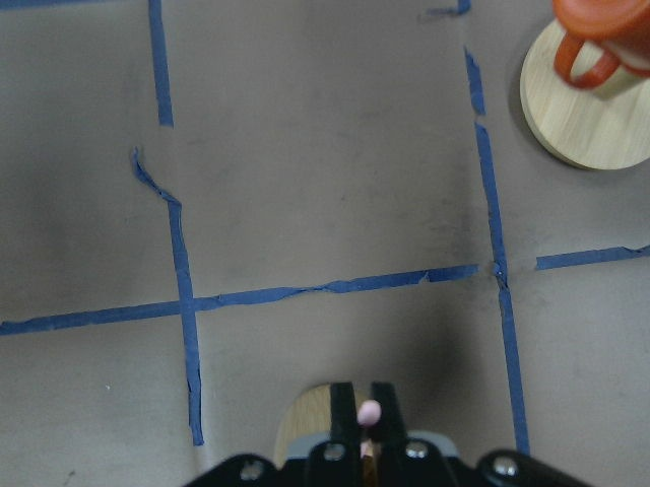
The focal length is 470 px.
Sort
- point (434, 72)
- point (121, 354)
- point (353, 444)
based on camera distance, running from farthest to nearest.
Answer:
1. point (434, 72)
2. point (121, 354)
3. point (353, 444)

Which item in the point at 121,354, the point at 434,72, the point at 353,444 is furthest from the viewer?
the point at 434,72

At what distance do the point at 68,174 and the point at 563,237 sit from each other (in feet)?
1.230

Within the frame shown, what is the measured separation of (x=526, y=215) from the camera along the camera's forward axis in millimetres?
361

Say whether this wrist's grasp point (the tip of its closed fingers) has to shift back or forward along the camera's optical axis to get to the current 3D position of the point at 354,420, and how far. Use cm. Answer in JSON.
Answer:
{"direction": "back", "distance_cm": 2.7}

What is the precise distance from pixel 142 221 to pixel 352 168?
0.160m

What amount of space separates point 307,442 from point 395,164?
0.255 m

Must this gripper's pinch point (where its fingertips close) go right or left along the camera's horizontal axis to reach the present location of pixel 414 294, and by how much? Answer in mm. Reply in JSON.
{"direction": "right", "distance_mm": 52}

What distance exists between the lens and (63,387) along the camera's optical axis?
336 mm

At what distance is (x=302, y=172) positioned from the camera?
353 mm

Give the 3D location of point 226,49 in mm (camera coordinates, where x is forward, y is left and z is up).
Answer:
(353, 78, 144)

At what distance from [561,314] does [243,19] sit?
1.083 ft

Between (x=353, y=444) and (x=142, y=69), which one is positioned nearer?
(x=353, y=444)

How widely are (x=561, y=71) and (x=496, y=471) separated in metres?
0.236

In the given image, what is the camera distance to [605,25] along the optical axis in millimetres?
219

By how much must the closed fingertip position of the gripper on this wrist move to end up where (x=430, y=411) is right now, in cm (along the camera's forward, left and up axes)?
(19.2, -6.3, -6.8)

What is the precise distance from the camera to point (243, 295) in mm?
347

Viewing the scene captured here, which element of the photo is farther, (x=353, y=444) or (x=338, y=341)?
(x=338, y=341)

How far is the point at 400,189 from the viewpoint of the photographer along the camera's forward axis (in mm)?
356

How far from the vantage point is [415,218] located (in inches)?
14.02

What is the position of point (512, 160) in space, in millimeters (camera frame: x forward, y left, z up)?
(362, -140, 61)

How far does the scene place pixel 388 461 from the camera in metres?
0.122

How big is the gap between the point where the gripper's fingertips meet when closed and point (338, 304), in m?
0.191

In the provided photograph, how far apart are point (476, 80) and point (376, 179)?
0.363ft

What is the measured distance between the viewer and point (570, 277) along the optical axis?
361 millimetres

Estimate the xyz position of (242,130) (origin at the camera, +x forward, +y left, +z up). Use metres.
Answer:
(0.351, 0.067, 0.082)
